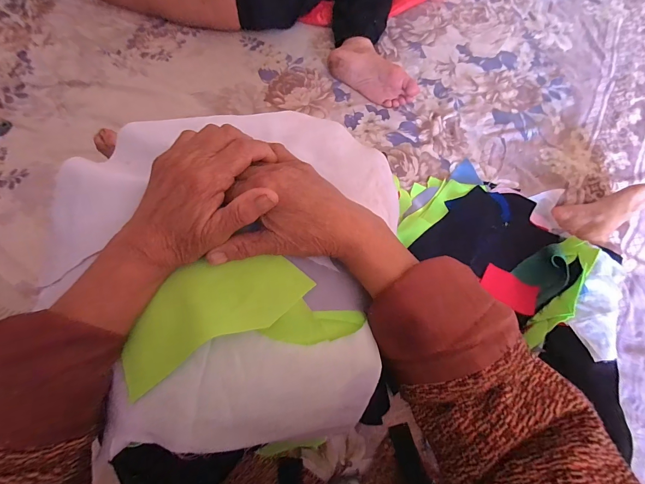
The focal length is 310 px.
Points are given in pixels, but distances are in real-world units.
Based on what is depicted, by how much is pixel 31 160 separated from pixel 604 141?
127.4 centimetres

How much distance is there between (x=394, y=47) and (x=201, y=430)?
3.037 ft

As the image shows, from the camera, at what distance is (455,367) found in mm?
237

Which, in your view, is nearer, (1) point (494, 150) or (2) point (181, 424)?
(2) point (181, 424)

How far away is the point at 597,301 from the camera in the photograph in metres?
0.505

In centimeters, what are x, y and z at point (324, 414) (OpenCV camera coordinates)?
(0.1, 14.4, 25.8)

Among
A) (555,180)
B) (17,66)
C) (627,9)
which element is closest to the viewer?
(555,180)

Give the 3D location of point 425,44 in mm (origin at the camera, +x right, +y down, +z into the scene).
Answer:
(274, -528, 830)

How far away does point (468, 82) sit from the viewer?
780 millimetres

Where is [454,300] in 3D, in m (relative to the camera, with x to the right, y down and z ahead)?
(0.103, 0.046, 0.242)

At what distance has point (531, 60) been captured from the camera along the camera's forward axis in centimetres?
80.7

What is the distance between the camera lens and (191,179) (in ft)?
0.737

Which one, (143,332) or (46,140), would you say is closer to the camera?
(143,332)

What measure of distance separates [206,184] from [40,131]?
759 millimetres

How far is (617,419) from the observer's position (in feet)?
1.385

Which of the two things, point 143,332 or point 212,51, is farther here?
point 212,51

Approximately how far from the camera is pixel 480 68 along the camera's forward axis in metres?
0.799

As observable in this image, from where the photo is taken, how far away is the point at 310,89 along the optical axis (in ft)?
2.484

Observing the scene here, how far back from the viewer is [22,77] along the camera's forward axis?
2.530 ft

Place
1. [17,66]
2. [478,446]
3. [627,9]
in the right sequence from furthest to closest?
1. [627,9]
2. [17,66]
3. [478,446]

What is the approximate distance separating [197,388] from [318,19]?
3.056 ft

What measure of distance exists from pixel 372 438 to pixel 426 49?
909mm

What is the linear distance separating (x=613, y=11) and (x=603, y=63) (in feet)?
0.695
